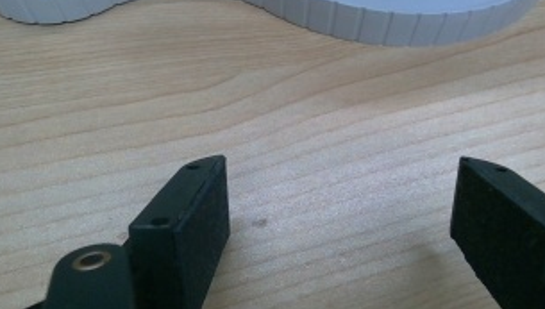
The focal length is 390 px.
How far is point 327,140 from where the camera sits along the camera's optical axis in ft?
0.41

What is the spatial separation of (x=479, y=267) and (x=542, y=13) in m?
0.14

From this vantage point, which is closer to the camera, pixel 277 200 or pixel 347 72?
pixel 277 200

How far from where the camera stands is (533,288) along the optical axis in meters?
0.06

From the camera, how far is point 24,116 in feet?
0.43

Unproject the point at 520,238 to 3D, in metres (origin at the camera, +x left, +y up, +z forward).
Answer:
(-0.045, -0.015, 0.067)

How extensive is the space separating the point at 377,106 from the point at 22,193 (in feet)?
0.37

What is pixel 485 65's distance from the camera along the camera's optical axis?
14.2cm

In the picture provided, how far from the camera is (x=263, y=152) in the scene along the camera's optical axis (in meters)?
0.12

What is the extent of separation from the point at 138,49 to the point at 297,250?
0.10 meters

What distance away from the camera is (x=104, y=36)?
15.0cm

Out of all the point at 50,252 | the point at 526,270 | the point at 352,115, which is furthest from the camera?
the point at 352,115

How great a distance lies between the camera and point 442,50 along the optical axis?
5.74 inches

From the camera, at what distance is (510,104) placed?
133 millimetres

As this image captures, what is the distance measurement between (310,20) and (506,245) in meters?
0.11

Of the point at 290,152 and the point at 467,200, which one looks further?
the point at 290,152

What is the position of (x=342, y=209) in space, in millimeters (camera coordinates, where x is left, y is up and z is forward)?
(-21, -16, 114)

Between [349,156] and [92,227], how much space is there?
7.8 centimetres

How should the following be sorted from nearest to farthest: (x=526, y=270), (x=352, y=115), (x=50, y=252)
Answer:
(x=526, y=270) < (x=50, y=252) < (x=352, y=115)

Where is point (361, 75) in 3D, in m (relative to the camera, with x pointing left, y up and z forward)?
(-0.033, 0.029, 0.140)

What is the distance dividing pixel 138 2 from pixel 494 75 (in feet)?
0.46

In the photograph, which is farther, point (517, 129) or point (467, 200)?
point (517, 129)

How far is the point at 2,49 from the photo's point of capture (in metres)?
0.15
